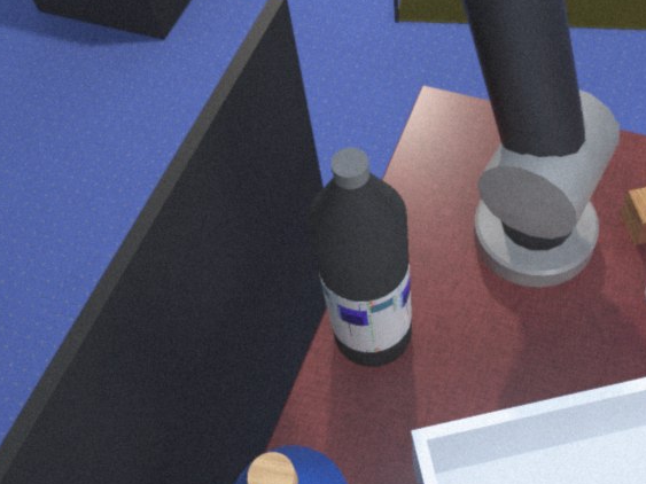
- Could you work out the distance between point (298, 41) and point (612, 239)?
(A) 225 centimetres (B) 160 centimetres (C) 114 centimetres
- B
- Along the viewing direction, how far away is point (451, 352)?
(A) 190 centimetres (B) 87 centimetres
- B
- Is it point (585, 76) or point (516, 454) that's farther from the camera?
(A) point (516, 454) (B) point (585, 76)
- B
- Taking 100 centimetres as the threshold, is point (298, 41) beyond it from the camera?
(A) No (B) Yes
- B
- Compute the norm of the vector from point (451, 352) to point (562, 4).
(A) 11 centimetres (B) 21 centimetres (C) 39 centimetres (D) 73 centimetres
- C
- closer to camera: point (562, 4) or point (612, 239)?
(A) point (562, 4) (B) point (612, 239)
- A
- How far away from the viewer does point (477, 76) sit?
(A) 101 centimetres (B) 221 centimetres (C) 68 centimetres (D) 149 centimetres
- B
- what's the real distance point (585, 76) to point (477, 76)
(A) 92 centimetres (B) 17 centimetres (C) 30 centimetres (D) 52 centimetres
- C
